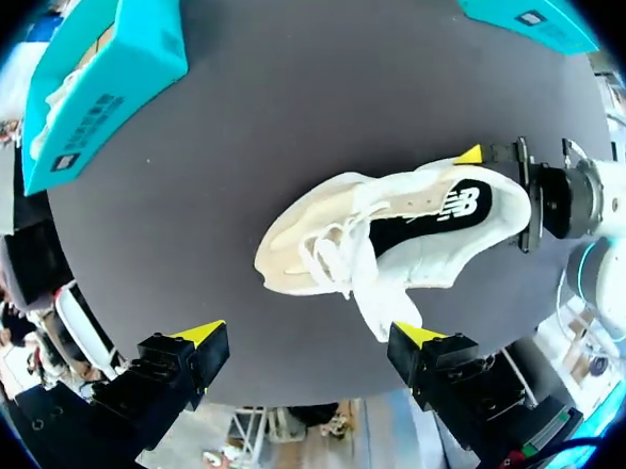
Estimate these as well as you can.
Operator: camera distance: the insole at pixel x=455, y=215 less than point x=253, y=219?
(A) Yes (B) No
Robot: (A) Yes
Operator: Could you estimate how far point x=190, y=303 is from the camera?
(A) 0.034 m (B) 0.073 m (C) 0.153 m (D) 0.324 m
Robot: (D) 0.324 m
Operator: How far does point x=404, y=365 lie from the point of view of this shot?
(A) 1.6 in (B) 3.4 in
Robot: (B) 3.4 in
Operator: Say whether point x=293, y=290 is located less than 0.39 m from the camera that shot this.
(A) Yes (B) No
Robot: (A) Yes
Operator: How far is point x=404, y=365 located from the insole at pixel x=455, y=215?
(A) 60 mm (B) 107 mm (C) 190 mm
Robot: (C) 190 mm
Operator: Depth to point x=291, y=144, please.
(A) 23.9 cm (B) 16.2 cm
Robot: (A) 23.9 cm
